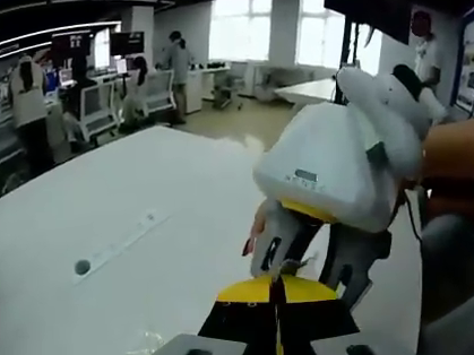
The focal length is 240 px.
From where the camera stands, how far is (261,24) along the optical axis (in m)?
4.378

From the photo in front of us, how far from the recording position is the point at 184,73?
11.165 ft

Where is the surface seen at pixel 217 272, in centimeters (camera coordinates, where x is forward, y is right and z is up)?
(42.0, -4.0, -17.4)

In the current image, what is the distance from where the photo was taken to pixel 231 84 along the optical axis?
4.625 metres

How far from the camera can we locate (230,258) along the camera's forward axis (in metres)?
0.449

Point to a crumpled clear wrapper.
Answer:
(137,354)

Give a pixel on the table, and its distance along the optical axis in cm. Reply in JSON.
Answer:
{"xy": [114, 220], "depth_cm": 53.6}

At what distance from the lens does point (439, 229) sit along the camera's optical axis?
698mm

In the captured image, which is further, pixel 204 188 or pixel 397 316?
pixel 204 188

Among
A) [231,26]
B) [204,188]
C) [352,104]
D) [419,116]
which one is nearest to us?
[419,116]

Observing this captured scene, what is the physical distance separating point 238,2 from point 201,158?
17.230 feet

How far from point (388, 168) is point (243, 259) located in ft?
1.290

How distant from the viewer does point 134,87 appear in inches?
111.75

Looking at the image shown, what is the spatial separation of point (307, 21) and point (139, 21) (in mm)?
4350

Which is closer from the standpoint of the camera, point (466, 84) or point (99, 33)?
point (466, 84)

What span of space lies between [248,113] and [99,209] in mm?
3887

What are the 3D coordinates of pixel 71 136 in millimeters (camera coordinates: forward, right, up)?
(2295, -1967, 435)

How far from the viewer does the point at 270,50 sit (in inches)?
178.45

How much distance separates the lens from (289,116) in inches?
163.05
